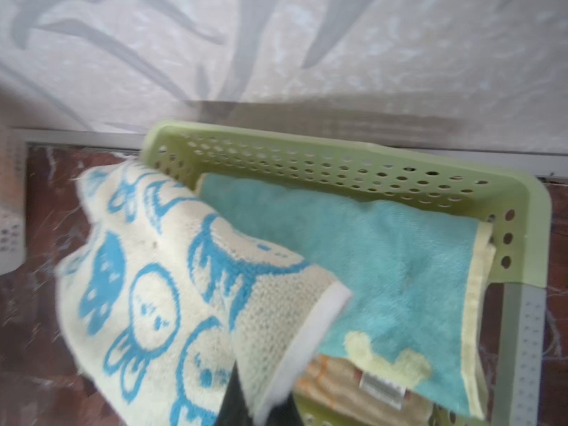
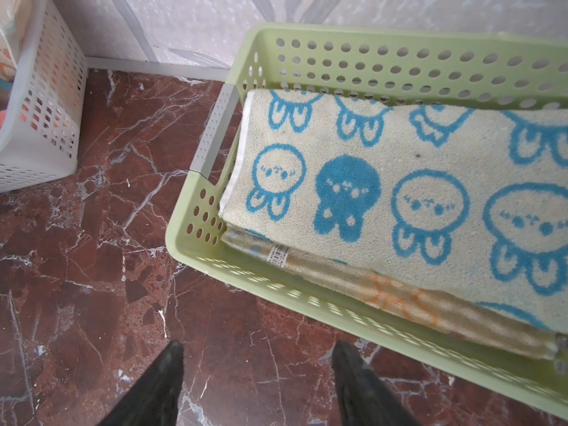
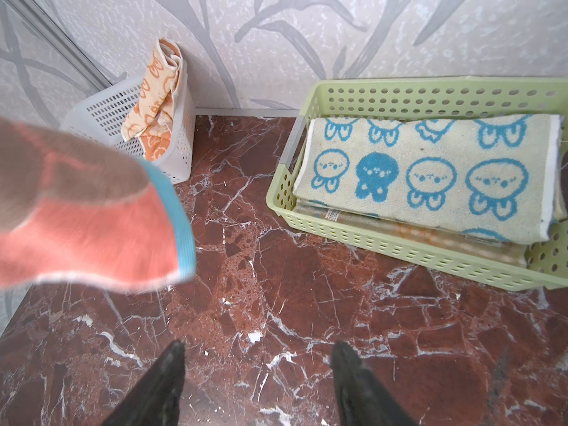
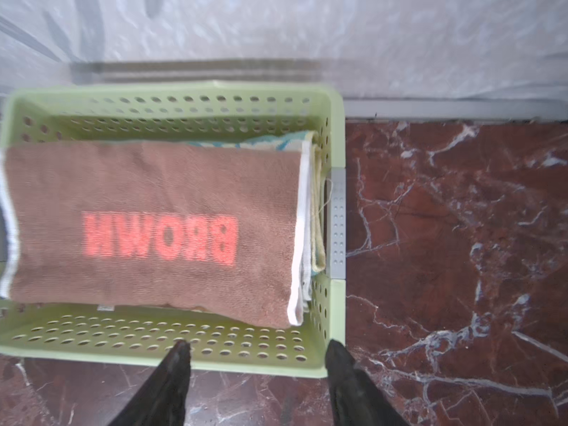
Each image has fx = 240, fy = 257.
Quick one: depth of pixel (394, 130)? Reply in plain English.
Approximately 29.1 cm.
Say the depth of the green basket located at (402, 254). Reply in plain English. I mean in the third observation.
It's roughly 30.8 cm from the lens.
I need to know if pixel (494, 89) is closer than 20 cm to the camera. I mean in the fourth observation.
No
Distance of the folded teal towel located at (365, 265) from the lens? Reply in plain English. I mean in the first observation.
20.5 cm from the camera.
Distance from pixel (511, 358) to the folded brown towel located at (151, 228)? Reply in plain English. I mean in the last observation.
My estimate is 37.4 cm.
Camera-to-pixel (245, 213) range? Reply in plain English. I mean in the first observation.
The depth is 22.7 cm.
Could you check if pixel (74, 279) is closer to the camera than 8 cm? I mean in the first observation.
No
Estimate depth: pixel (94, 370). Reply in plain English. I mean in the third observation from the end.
It's about 23.1 cm away.
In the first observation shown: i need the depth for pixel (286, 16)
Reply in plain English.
16.6 cm, roughly.
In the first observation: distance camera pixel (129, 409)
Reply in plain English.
I'd say 14.1 cm.
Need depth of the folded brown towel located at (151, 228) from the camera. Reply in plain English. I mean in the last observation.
About 20.3 cm from the camera.
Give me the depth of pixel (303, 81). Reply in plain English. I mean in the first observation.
Maybe 21.5 cm.
